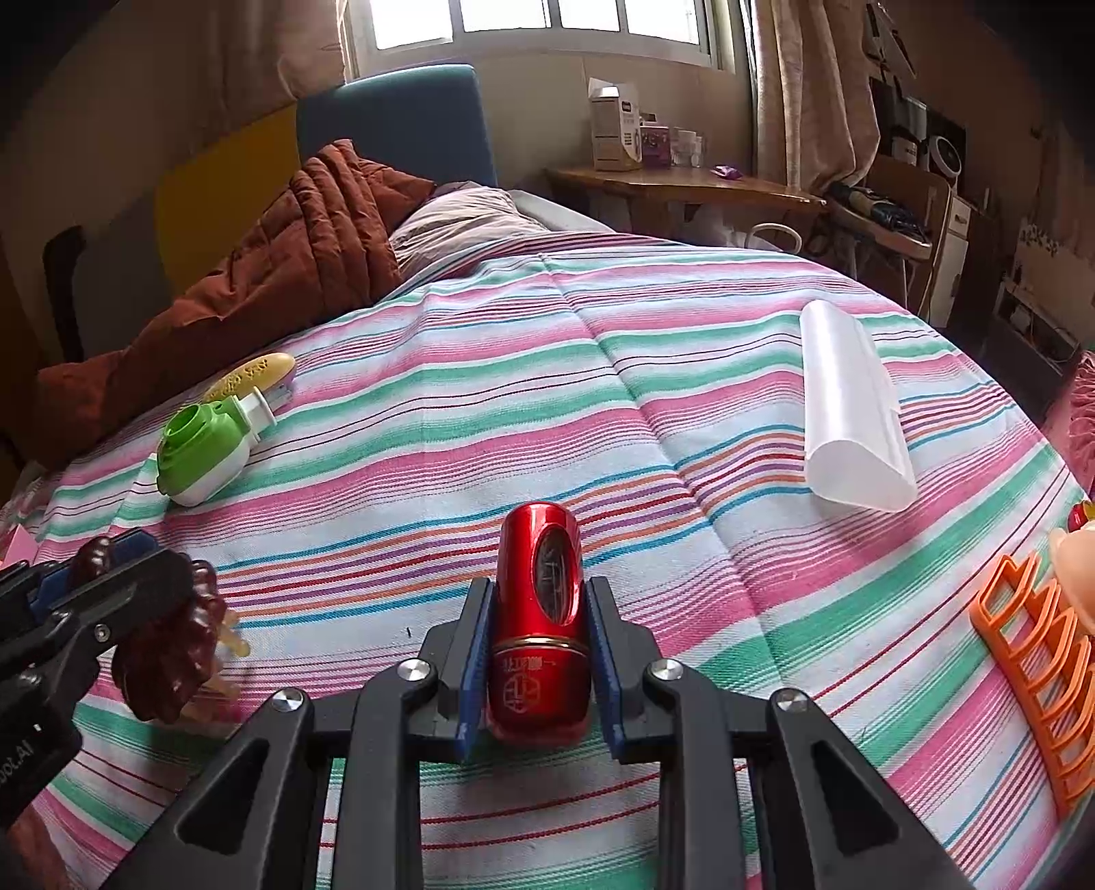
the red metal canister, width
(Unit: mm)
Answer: Looks like 24mm.
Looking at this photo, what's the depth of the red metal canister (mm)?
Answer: Roughly 99mm.
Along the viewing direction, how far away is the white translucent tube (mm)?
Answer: The depth is 127mm.
